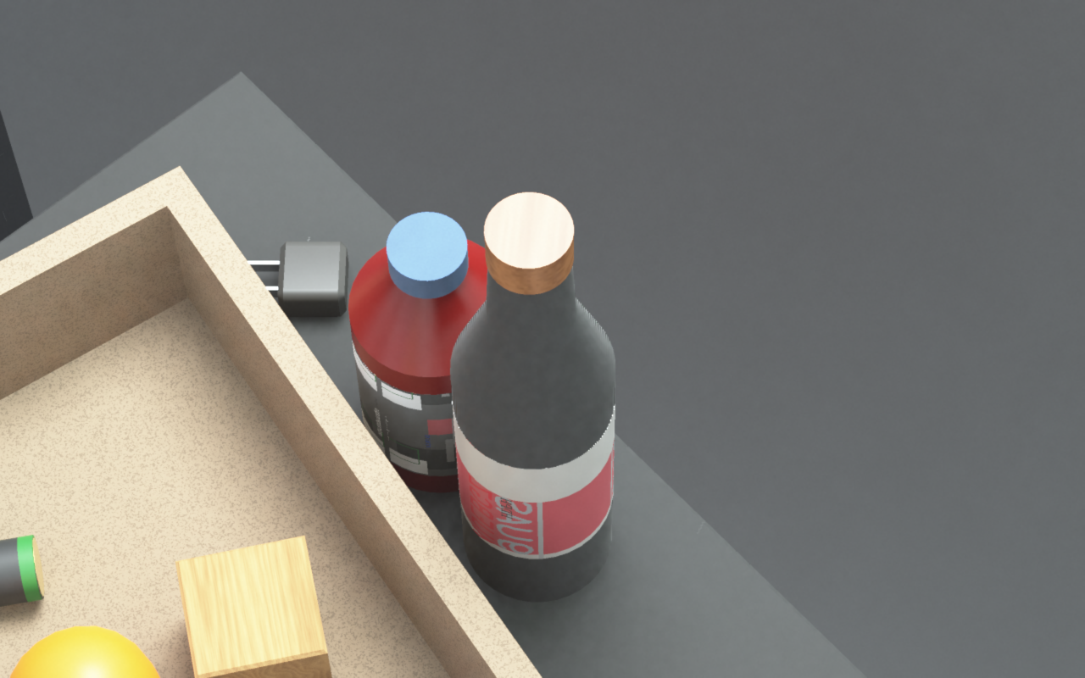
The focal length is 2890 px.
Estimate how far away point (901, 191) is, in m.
2.137
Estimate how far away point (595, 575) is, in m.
1.157
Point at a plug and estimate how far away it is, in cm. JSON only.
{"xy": [309, 278], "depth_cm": 120.6}
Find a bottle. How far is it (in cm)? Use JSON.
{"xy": [414, 342], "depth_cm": 108.8}
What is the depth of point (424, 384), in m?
1.098
